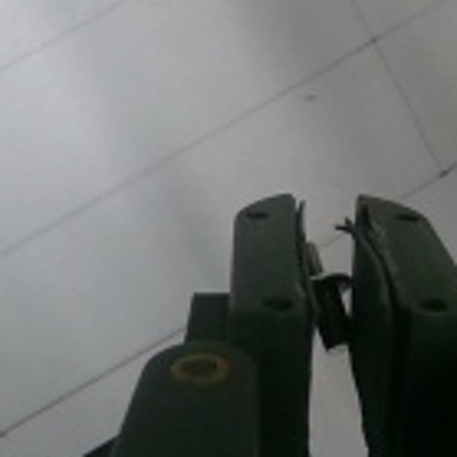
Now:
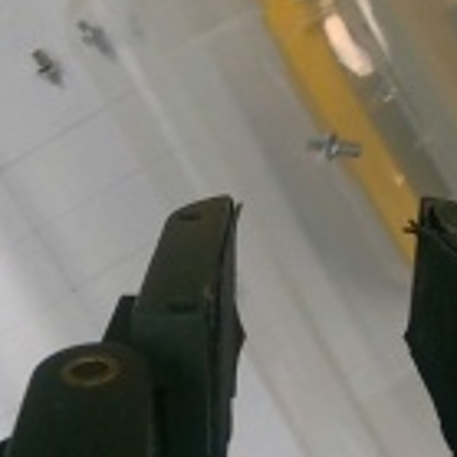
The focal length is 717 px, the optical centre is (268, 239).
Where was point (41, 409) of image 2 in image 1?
on the gripper
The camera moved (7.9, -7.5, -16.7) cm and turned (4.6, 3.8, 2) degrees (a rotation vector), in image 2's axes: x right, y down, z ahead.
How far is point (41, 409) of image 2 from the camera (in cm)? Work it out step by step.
Same point in image 1: it moves with the camera, so can't triangulate
Depth by eye ≈ 6.6 cm
